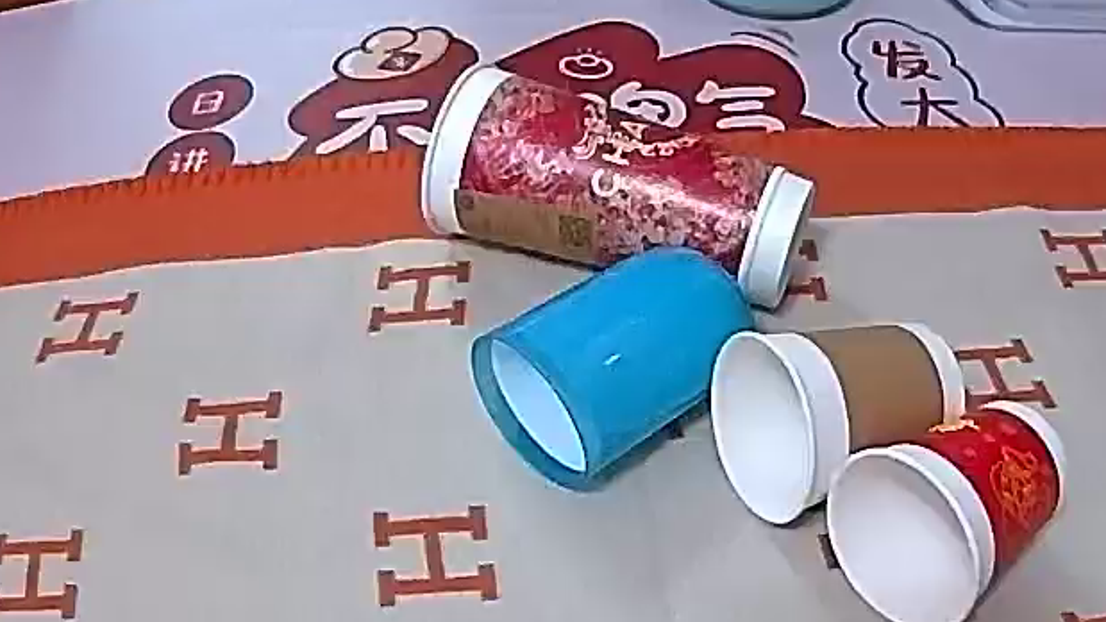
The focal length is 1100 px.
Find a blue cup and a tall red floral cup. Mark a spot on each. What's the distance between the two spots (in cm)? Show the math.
Blue cup: pixel (610, 374), depth ~ 42.3 cm
Tall red floral cup: pixel (619, 195), depth ~ 48.5 cm
Difference across the image ~ 8.5 cm
Depth difference = 48.5 - 42.3 = 6.2 cm
Distance = sqrt(difference across the image**2 + depth difference**2) = sqrt(8.5**2 + 6.2**2) = 10.5 cm
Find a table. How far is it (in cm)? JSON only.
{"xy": [83, 521], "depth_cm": 44.2}
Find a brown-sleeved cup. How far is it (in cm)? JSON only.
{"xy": [842, 413], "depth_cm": 40.2}
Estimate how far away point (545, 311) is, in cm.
43.6
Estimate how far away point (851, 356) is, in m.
0.41
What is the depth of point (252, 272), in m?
0.54
